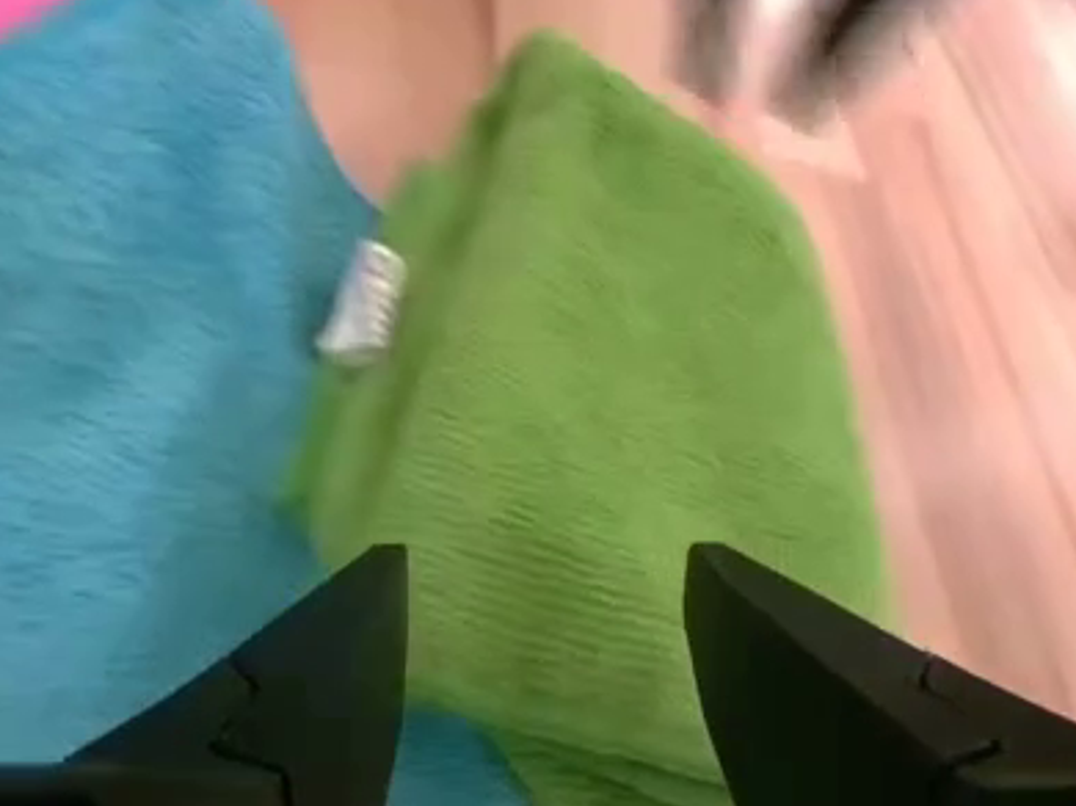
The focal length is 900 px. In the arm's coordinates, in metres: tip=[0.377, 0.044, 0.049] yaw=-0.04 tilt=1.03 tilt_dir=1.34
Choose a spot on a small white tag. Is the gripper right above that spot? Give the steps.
Small white tag: at (360, 305)
Where the gripper would land: (499, 652)
Offset right in the picture ≈ -0.024 m
Offset up in the picture ≈ 0.069 m
Picture right, in the arm's axes = (cos(yaw), sin(yaw)) = (cos(-0.04), sin(-0.04)) = (0.999, -0.040)
Picture up, in the arm's axes = (-sin(yaw), cos(yaw)) = (0.040, 0.999)
Move = offset right × picture right + offset up × picture up = -0.024 × (0.999, -0.040) + 0.069 × (0.040, 0.999) = (-0.021, 0.070) m
Goal = tip + move = (0.377, 0.044) + (-0.021, 0.070) = (0.356, 0.114) m
Length of the move = √((-0.021)² + 0.070²) = 0.073 m
Lined up (within 0.02 m)? 0.073 ≥ 0.02, so no
